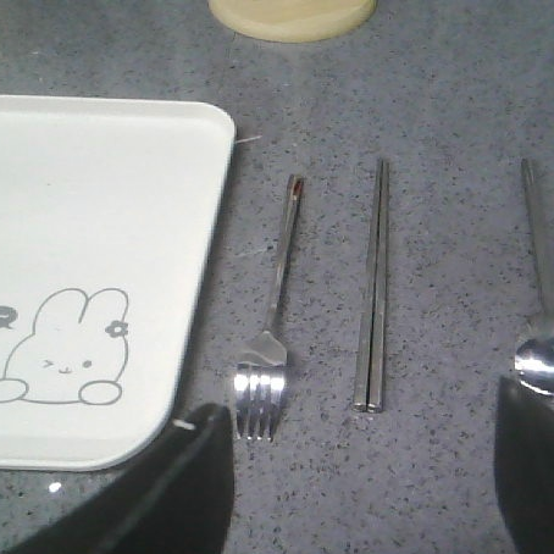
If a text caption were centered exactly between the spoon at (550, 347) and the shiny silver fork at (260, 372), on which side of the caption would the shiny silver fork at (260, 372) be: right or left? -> left
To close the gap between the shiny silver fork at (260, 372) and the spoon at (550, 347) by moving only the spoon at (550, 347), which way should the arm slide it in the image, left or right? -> left
